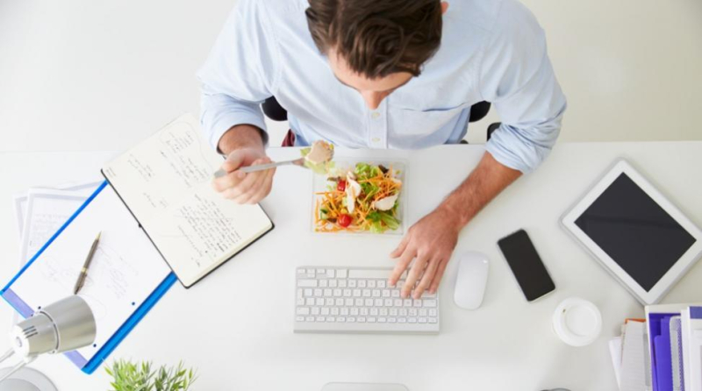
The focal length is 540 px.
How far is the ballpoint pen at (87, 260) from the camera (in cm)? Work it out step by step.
Opposite edges: (101, 232), (74, 294)
Real size parallel to the image plane ~ 14.1 cm
Apparent size = sqrt((101 - 74)**2 + (294 - 232)**2) = 68 px
Distance from the camera = focal length * real size / apparent size = 540 * 14.1 / 68 = 112.0 cm
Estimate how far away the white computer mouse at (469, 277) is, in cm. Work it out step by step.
Opposite edges: (476, 251), (466, 309)
Real size parallel to the image plane ~ 12.0 cm
Apparent size = sqrt((476 - 466)**2 + (309 - 251)**2) = 59 px
Distance from the camera = focal length * real size / apparent size = 540 * 12.0 / 59 = 109.8 cm
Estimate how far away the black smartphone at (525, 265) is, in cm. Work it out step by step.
Opposite edges: (510, 233), (543, 296)
Real size parallel to the image plane ~ 14.7 cm
Apparent size = sqrt((543 - 510)**2 + (296 - 233)**2) = 71 px
Distance from the camera = focal length * real size / apparent size = 540 * 14.7 / 71 = 111.8 cm
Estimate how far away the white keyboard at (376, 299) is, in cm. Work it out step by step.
Opposite edges: (294, 299), (439, 299)
Real size parallel to the image plane ~ 29.4 cm
Apparent size = 439 - 294 = 145 px
Distance from the camera = focal length * real size / apparent size = 540 * 29.4 / 145 = 109.5 cm
